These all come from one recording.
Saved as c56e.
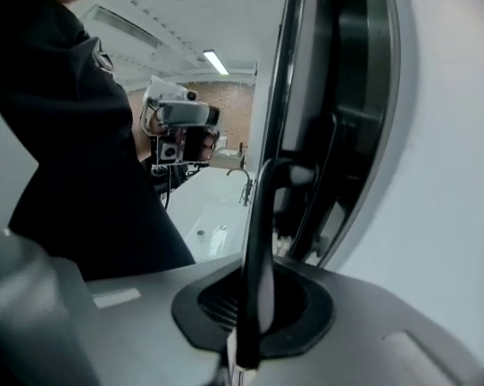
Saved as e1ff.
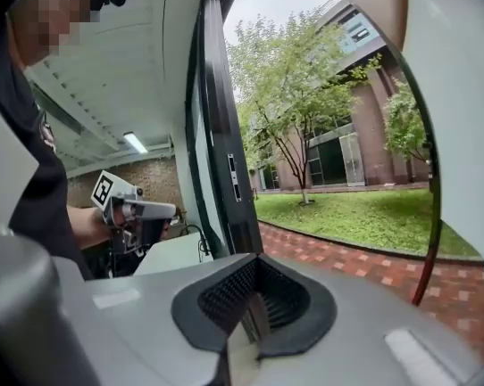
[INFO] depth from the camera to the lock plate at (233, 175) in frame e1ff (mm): 461
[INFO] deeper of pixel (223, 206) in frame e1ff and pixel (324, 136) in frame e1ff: pixel (324, 136) in frame e1ff
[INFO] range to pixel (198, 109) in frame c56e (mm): 144
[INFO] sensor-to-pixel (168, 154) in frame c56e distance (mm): 224
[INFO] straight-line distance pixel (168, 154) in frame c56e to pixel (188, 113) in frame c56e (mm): 104
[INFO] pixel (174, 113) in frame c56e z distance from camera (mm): 154
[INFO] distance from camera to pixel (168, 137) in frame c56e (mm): 215
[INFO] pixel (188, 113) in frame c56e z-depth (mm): 149
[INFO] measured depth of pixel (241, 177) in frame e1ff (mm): 477
